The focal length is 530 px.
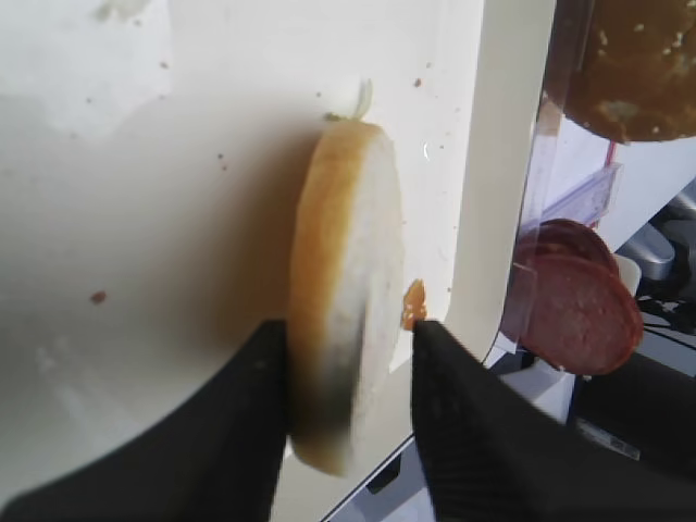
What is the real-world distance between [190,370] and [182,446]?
8.9cm

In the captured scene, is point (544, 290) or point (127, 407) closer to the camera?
point (127, 407)

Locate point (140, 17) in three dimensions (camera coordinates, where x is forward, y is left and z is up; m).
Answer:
(0.110, 0.043, 0.045)

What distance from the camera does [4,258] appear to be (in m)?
0.108

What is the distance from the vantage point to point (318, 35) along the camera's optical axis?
0.475 ft

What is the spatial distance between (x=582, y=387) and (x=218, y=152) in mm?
380

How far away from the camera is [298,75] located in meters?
0.145

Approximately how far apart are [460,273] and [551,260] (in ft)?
0.139

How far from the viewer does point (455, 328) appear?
26.6cm

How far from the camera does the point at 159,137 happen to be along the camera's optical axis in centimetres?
12.2

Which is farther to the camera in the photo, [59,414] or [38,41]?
[59,414]

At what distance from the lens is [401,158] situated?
0.192m

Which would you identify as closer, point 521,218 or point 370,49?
point 370,49

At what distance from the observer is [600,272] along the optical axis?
0.238 metres

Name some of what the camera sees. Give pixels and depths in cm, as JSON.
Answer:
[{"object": "bun", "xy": [342, 293], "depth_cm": 10.8}]

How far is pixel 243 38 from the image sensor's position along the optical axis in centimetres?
12.9

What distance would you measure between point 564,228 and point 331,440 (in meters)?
0.194

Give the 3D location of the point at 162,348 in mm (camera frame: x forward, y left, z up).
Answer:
(144, 50, -30)
